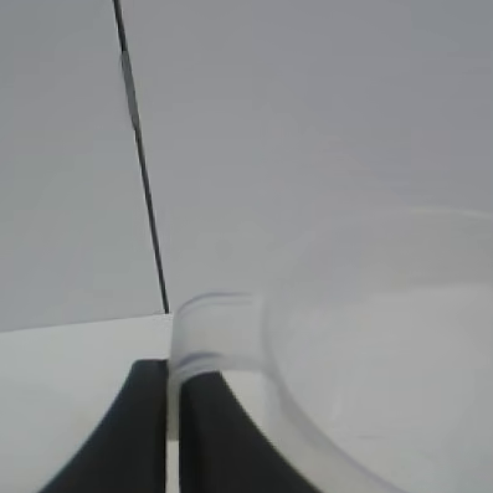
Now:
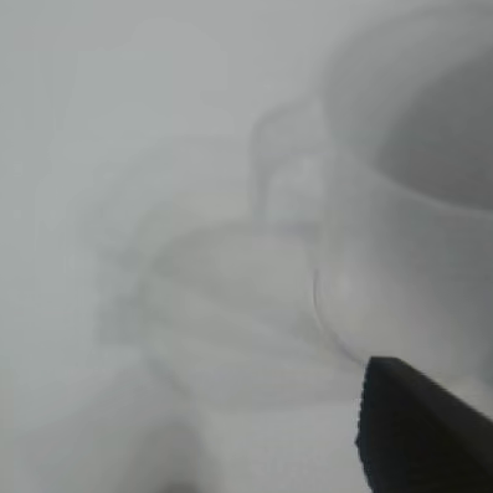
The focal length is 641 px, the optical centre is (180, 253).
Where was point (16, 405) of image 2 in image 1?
out of view
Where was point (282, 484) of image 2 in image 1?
out of view
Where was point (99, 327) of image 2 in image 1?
out of view
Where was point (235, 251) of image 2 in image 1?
out of view
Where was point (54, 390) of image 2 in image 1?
out of view
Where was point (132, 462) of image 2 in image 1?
out of view
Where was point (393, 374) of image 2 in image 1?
on the gripper
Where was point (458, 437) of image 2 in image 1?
on the gripper
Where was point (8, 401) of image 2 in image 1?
out of view
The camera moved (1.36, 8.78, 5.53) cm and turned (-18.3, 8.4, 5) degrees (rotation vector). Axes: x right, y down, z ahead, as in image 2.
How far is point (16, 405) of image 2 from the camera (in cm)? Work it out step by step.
Match in image 1: out of view, so can't triangulate
Depth by eye ≈ 20.1 cm
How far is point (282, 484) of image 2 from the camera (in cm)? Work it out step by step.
Match in image 1: out of view, so can't triangulate
Depth by eye ≈ 17.8 cm
